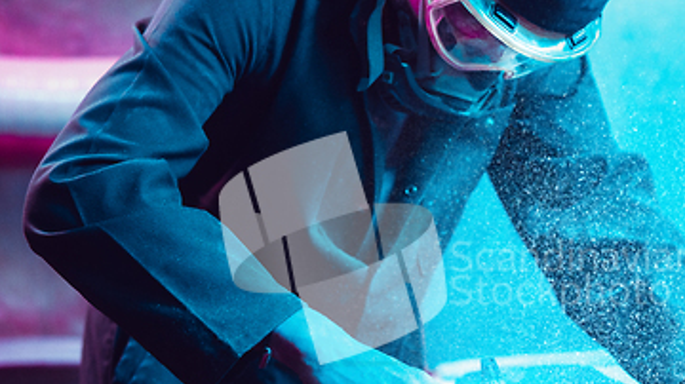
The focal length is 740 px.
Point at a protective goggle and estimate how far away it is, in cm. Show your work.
Pixel: (495, 33)
Edges: (425, 16), (583, 54)
Apparent span = sqrt((583 - 425)^2 + (54 - 16)^2) = 163 px
Real span ≈ 16.3 cm
Distance from the camera = focal length * real span / apparent span = 740 * 16.3 / 163 = 74.0 cm
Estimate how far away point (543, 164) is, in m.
1.017
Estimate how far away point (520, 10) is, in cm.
70.3
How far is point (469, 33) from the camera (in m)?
0.744
